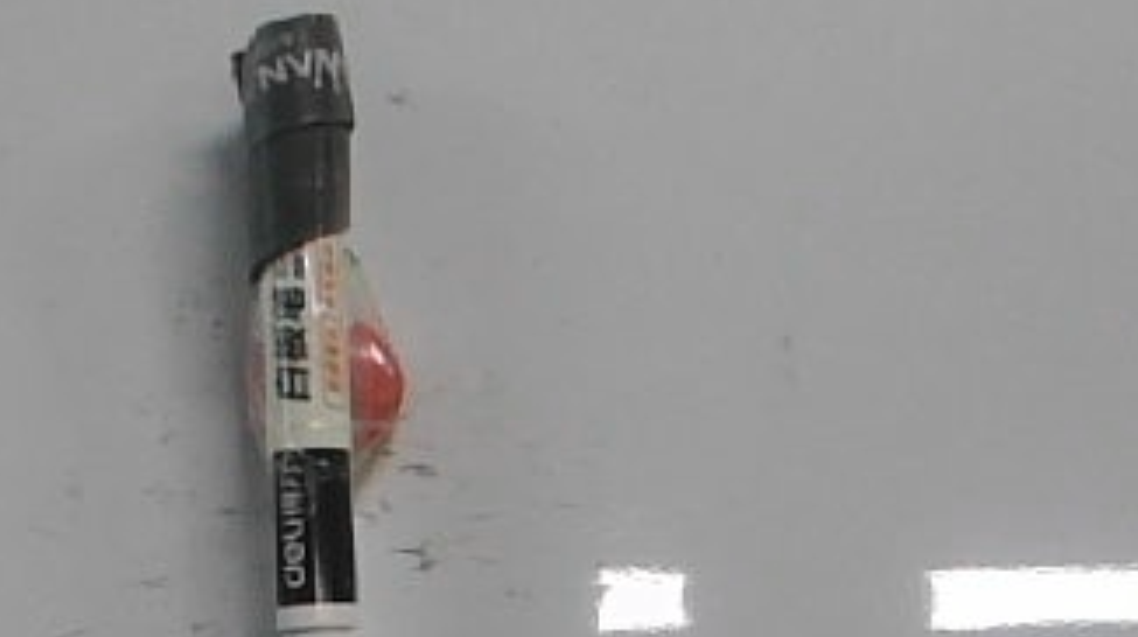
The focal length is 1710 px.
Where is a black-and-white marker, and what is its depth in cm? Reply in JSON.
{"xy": [302, 418], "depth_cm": 30.7}
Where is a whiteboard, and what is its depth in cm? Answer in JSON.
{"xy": [1080, 169], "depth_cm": 33.9}
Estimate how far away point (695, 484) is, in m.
0.331
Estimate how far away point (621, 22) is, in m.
0.343
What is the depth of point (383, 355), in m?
0.321
